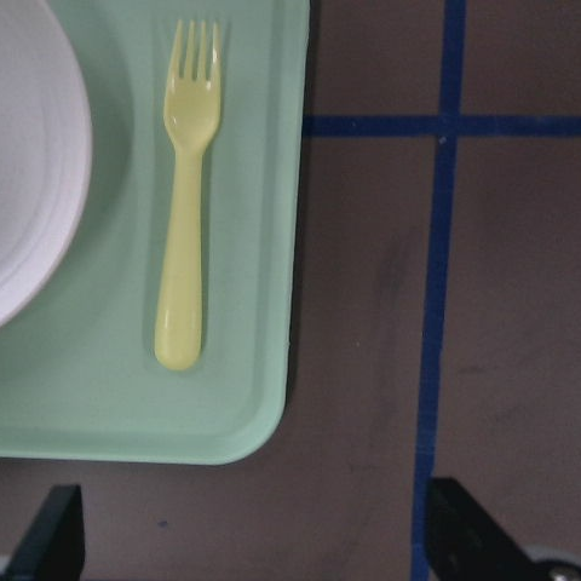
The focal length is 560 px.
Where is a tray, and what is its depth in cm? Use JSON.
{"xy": [67, 381], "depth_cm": 27.5}
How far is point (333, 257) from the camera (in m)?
0.267
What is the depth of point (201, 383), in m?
0.275
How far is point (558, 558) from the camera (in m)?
0.284
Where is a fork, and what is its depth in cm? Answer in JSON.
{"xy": [194, 90], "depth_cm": 25.3}
